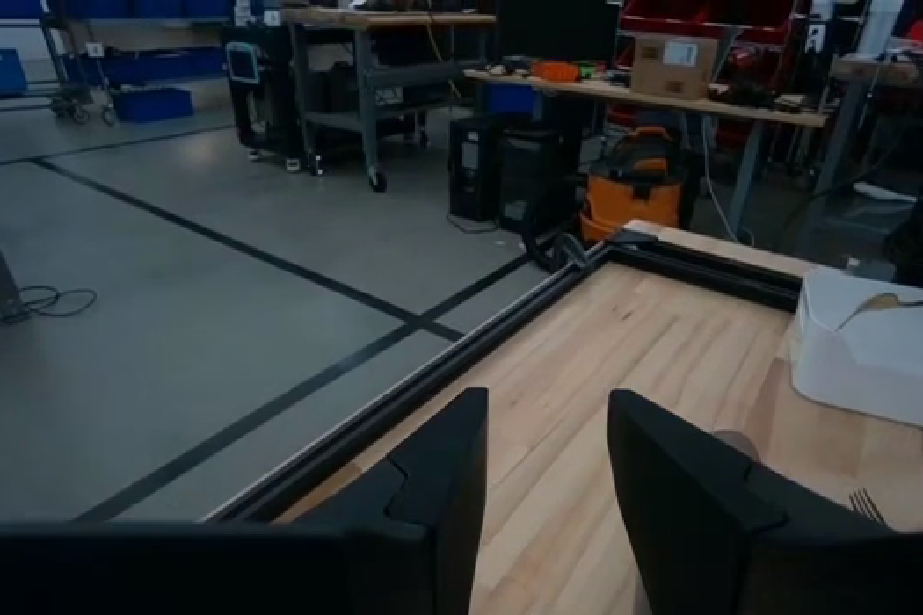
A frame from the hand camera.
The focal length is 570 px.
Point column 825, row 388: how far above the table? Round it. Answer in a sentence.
It's 3 centimeters up.
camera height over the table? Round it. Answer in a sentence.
It's 33 centimeters up.
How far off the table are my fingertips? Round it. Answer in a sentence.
I'd estimate 26 centimeters.
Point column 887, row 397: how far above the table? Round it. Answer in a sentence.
Its height is 3 centimeters.
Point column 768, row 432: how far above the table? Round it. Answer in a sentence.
Its height is 0 centimeters.
